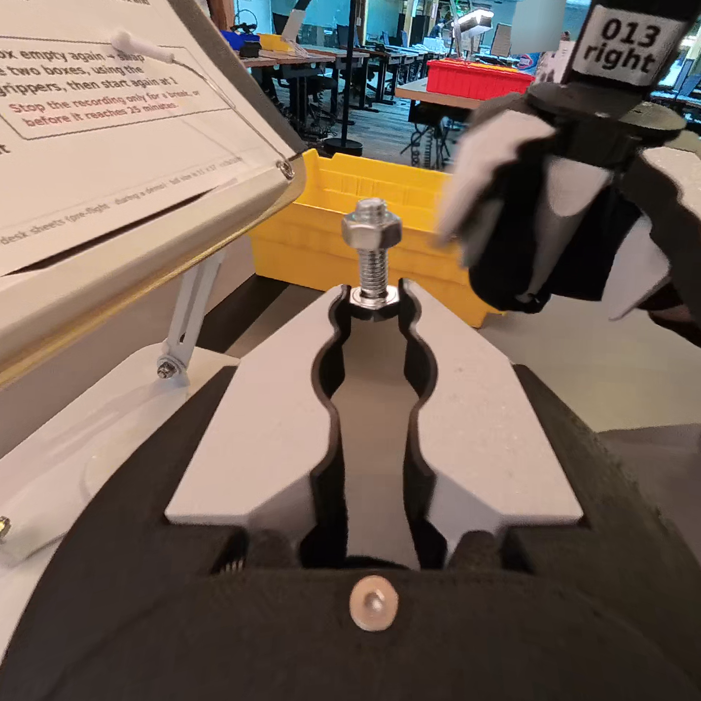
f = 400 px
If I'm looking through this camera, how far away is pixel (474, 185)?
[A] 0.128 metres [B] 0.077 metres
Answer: A
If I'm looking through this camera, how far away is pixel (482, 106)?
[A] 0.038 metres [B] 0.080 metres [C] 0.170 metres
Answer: C
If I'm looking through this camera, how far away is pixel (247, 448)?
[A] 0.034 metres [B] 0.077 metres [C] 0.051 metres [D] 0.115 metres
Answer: B
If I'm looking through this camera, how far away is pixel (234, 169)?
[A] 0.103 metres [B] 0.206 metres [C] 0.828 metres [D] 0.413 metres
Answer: B
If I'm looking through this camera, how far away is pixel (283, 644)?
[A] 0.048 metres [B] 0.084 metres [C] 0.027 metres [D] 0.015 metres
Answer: A
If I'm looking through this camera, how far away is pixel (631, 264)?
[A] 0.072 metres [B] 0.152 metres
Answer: B
